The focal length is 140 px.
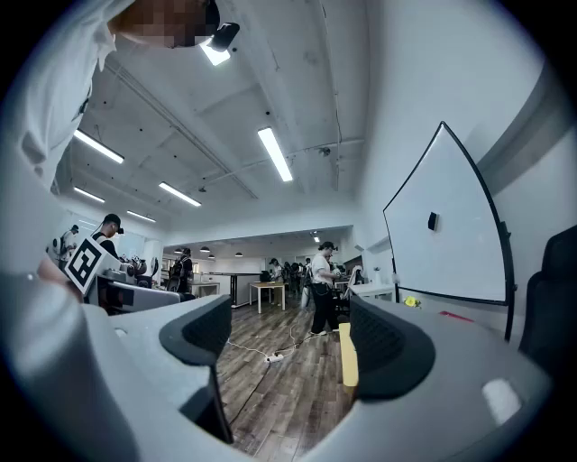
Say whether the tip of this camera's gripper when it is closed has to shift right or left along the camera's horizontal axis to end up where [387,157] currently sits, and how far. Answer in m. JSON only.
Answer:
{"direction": "right", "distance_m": 1.282}

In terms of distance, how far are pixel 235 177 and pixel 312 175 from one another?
2.02 m

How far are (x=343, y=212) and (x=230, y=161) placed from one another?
123.99 inches

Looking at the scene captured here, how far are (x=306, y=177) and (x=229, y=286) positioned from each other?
151.53 inches

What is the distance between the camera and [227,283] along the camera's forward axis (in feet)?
12.82

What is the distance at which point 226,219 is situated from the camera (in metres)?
4.61

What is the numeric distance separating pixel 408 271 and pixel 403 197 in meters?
0.69

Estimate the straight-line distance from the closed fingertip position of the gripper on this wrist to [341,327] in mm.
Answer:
932

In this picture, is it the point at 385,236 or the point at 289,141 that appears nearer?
the point at 385,236

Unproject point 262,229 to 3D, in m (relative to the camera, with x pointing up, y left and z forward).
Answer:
(0.055, 0.748, 4.088)

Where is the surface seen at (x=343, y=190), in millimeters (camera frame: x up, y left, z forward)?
(1165, -1614, 3675)

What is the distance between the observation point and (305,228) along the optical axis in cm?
370.9

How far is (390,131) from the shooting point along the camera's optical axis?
1.13 meters

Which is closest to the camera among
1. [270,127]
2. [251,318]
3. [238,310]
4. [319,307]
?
[270,127]

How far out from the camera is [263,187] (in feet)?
12.98

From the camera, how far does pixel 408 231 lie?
98.6cm

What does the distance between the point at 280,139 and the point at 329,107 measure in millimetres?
1025

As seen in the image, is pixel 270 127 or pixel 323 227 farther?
pixel 323 227

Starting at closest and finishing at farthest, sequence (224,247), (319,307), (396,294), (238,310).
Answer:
(396,294) < (319,307) < (238,310) < (224,247)

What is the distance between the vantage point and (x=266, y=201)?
14.197 ft

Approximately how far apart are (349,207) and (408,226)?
2666mm

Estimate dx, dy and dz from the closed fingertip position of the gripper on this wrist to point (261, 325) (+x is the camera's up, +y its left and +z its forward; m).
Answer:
(-1.928, 0.553, 2.431)

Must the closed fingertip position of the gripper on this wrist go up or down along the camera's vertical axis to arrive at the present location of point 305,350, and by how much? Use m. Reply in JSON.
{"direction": "down", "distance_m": 1.621}

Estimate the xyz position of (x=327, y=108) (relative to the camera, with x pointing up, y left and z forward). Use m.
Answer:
(1.943, -0.635, 1.692)

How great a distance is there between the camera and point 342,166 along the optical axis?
273.8cm

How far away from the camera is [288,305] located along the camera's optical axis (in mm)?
4219

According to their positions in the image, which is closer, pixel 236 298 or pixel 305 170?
pixel 305 170
